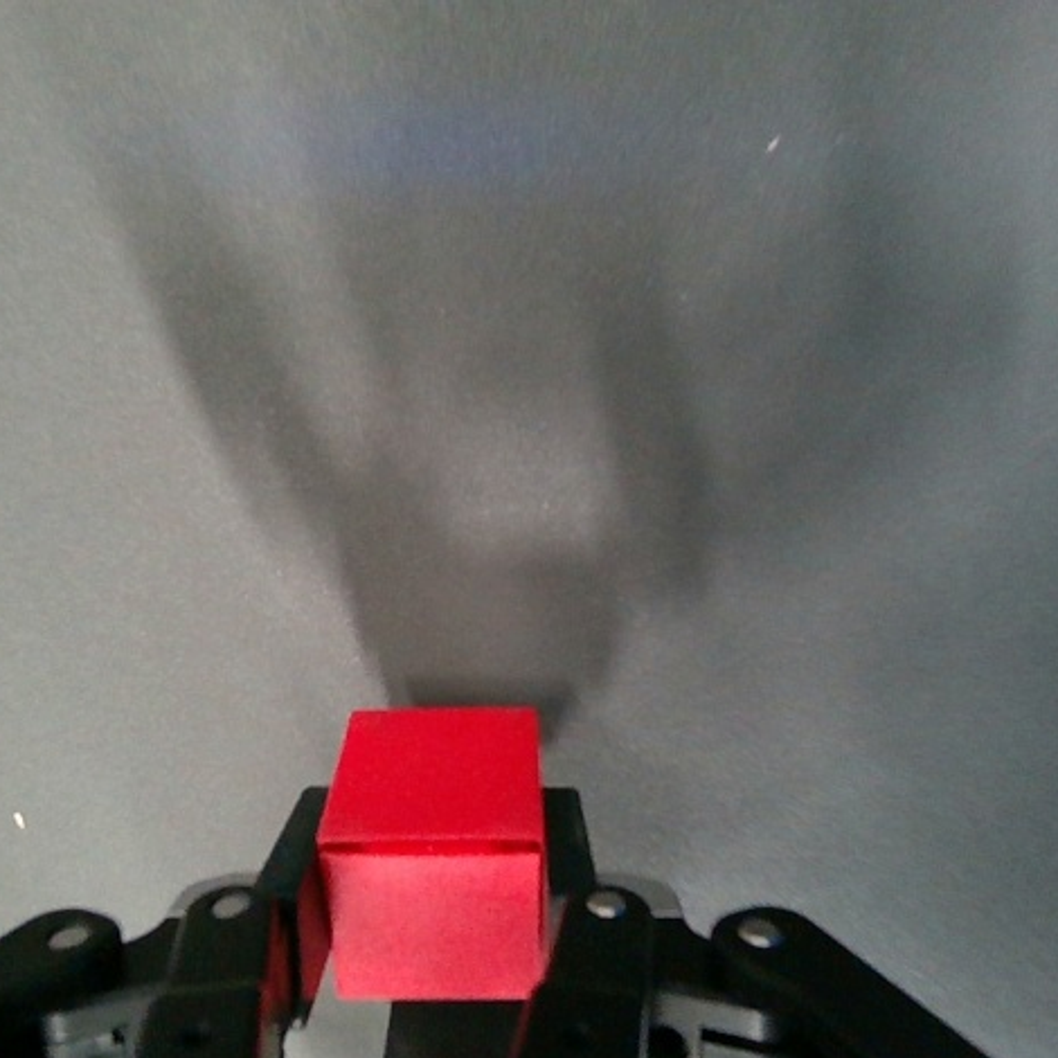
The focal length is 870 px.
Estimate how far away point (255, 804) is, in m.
0.193
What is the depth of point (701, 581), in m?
0.160
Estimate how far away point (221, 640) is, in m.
0.173
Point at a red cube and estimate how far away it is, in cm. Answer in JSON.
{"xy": [431, 834], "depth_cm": 12.9}
